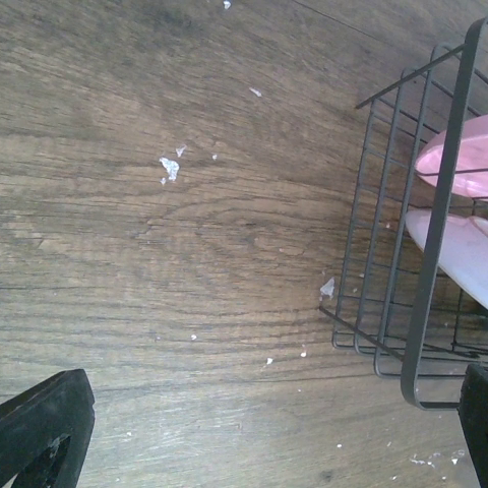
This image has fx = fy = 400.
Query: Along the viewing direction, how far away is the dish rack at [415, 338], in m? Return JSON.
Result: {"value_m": 0.231}
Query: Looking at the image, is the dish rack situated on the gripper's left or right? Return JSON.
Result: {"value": "right"}
